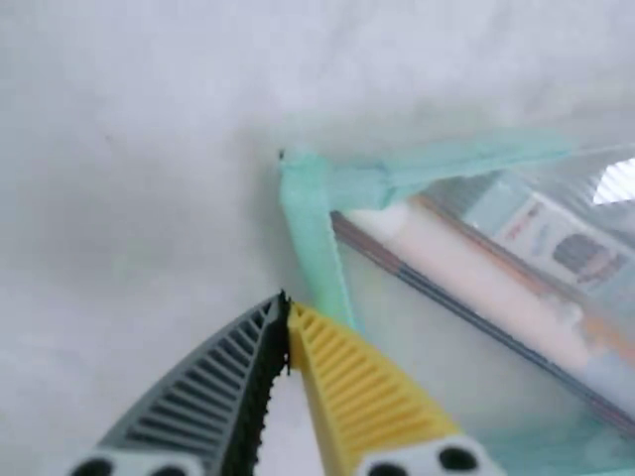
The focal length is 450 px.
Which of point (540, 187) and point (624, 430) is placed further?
point (624, 430)

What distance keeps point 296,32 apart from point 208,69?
0.077 feet

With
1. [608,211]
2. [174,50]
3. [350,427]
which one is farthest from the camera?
[608,211]

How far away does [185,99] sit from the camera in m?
0.115

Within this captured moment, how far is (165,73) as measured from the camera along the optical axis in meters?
0.112

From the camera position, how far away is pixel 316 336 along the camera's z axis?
0.376ft

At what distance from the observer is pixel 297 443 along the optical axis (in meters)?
0.175

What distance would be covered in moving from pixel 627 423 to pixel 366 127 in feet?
0.531

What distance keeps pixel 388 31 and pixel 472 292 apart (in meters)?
0.083

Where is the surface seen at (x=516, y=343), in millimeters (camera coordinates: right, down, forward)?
(70, 37, 158)

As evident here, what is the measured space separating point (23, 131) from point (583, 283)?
17.3 cm

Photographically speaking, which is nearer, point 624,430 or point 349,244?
point 349,244

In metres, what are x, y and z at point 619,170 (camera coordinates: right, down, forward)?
(0.089, -0.020, 0.132)

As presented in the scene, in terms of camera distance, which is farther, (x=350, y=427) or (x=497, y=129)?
(x=497, y=129)

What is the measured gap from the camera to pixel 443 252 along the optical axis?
0.455ft

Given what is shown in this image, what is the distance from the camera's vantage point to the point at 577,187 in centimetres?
13.4

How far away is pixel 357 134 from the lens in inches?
4.82

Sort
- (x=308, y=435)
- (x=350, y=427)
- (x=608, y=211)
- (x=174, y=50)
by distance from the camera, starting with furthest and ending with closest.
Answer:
(x=308, y=435)
(x=608, y=211)
(x=174, y=50)
(x=350, y=427)

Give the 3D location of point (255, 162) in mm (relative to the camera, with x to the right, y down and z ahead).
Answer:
(-17, -21, 123)

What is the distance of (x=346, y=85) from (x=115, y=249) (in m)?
0.081

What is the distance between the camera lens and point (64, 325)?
0.144 meters

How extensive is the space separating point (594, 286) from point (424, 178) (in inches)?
2.90

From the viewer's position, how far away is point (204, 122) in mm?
118
